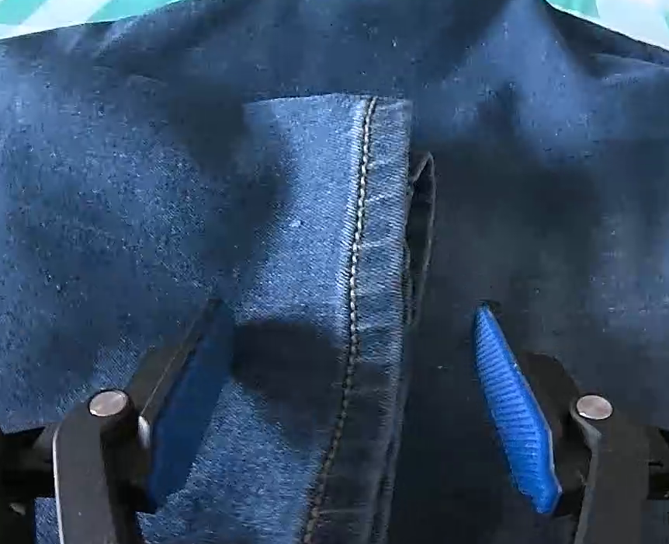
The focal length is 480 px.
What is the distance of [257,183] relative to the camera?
14.0 centimetres

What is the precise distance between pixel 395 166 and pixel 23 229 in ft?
0.399

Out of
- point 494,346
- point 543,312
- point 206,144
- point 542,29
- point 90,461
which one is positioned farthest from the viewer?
point 542,29

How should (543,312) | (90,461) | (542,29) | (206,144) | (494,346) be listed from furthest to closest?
(542,29)
(206,144)
(543,312)
(494,346)
(90,461)

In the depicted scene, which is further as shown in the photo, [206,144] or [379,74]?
[379,74]

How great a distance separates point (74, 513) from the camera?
0.053m

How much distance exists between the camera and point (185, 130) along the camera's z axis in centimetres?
14.9

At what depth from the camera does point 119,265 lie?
5.31 inches

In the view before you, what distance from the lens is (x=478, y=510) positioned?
10.4 cm

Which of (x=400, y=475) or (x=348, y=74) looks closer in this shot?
(x=400, y=475)

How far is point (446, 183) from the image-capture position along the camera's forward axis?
0.480 ft

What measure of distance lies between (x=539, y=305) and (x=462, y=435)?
0.141ft

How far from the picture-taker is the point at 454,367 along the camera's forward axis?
0.120 metres

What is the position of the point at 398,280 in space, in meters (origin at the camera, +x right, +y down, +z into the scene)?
(0.015, 0.002, 0.114)

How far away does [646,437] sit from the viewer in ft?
0.209

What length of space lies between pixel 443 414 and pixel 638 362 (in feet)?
0.195

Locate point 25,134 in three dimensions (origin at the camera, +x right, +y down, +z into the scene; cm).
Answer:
(-11.7, -4.6, 14.8)

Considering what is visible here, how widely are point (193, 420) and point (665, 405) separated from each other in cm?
12.3

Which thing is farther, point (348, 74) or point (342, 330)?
point (348, 74)

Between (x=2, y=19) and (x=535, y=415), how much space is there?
0.350 metres

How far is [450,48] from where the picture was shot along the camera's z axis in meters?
0.176

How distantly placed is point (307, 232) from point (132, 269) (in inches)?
2.13

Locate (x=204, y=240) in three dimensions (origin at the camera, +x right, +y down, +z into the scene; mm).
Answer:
(-38, -8, 136)
